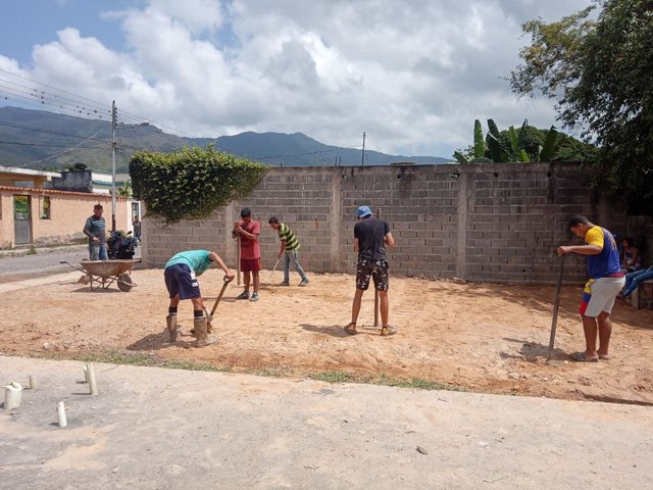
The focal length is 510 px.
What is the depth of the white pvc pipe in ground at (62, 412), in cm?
395.1
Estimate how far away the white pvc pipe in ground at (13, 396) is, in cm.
428.5
